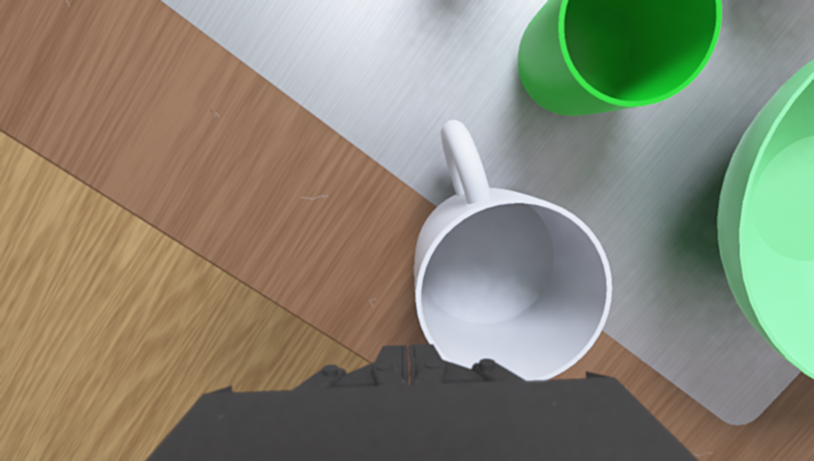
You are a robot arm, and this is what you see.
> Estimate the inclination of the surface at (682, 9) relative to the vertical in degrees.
approximately 0°
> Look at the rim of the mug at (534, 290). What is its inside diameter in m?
approximately 0.073 m
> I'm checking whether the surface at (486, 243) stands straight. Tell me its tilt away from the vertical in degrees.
approximately 90°
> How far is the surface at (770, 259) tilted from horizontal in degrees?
approximately 32°
